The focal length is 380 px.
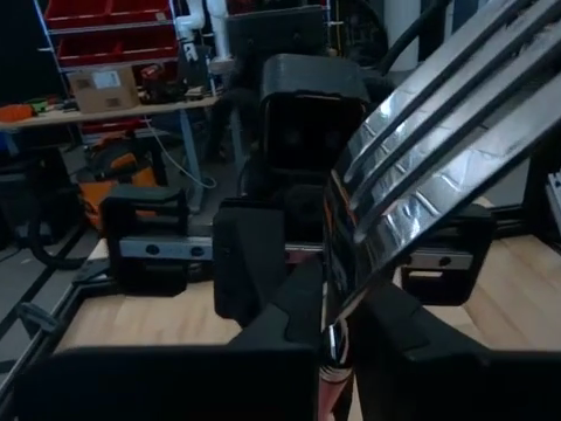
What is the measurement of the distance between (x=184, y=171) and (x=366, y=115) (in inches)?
118.18

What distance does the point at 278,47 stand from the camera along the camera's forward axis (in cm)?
21.5

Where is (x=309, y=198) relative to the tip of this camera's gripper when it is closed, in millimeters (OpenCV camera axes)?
(-4, -26, 74)

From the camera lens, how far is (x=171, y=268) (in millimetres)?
202

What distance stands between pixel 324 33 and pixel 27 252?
2788 mm

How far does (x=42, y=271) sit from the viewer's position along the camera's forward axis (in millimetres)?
2250

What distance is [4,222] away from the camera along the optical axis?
2.525 m

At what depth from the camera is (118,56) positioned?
3471 mm

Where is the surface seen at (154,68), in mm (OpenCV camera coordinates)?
(-827, -940, 2564)

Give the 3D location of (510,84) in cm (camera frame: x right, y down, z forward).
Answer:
(4.4, -2.4, 6.9)

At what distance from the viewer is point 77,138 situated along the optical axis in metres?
3.512

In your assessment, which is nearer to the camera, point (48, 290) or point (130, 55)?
point (48, 290)

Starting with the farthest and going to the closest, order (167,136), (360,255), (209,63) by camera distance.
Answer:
(167,136) → (209,63) → (360,255)

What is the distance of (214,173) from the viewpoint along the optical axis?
10.549ft

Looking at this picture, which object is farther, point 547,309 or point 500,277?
point 500,277

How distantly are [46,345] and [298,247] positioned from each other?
1.505ft

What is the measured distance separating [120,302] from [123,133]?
2557 millimetres

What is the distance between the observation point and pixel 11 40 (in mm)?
3580

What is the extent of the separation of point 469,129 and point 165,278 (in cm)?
16.8

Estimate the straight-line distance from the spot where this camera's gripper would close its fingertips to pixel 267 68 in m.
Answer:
0.114

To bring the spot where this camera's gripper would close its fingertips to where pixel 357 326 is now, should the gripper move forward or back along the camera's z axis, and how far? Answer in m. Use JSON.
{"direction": "back", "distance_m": 0.025}

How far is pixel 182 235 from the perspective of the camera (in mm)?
192

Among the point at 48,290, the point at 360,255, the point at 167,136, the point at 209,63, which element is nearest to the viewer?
the point at 360,255

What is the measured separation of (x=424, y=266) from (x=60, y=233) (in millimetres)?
2811

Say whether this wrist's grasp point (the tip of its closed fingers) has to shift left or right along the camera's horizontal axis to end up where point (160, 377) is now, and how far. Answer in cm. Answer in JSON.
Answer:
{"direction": "left", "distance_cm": 2.9}

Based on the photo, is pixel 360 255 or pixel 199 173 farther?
pixel 199 173

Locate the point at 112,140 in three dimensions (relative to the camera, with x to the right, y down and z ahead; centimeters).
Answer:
(-106.6, -44.4, 249.0)
